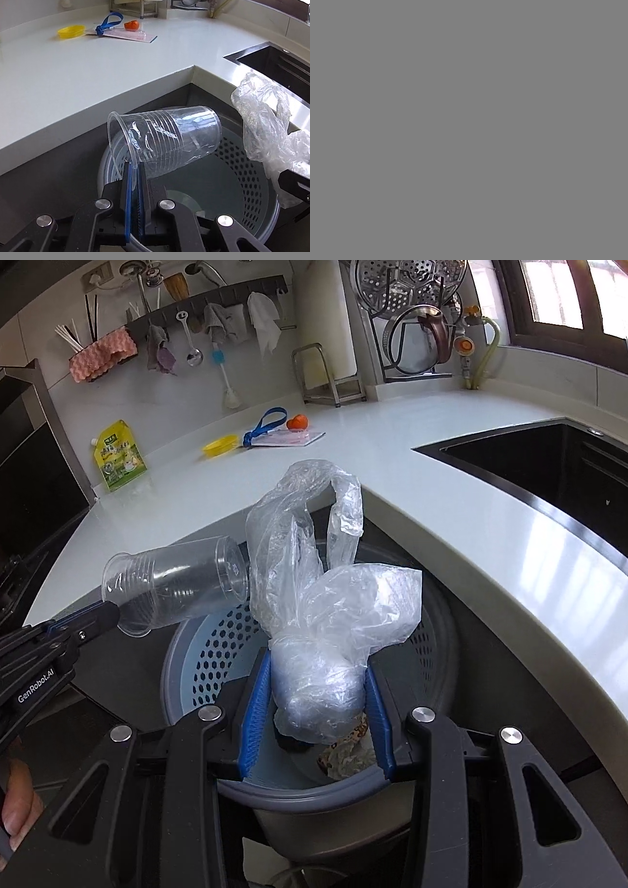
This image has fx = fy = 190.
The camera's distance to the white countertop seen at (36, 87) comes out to 23.5 centimetres.
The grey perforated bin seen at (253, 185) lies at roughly 28.6 centimetres from the camera.
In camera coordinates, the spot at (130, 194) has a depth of 9.1 centimetres.
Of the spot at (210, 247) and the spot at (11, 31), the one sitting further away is the spot at (11, 31).
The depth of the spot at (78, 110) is 20.3 centimetres.
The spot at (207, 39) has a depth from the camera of 45.2 centimetres.
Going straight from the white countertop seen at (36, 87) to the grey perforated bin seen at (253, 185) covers 38.9 centimetres.
